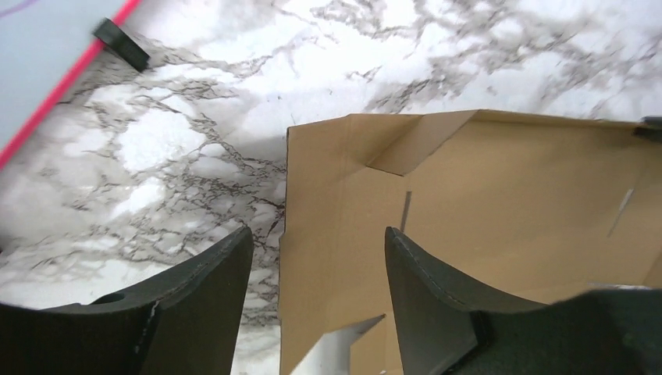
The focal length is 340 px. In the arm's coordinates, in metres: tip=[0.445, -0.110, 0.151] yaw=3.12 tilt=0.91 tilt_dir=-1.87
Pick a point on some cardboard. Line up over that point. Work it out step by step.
Cardboard: at (504, 187)
Going straight down, the gripper lands at: (287, 221)
Gap right in the image ≈ 0.210 m
Gap up in the image ≈ 0.021 m
Image right, in the arm's axes = (cos(yaw), sin(yaw)) = (cos(3.12), sin(3.12)) = (-1.000, 0.022)
Image up, in the arm's axes = (-sin(yaw), cos(yaw)) = (-0.022, -1.000)
Move = gap right * image right + gap up * image up = 0.210 * (-1.000, 0.022) + 0.021 * (-0.022, -1.000) = (-0.210, -0.016) m
Goal = tip + move = (0.445, -0.110) + (-0.210, -0.016) = (0.235, -0.126) m
Distance to move = sqrt((-0.210)^2 + (-0.016)^2) = 0.211 m
Already lined up (within 0.02 m)? 0.211 >= 0.02, so no
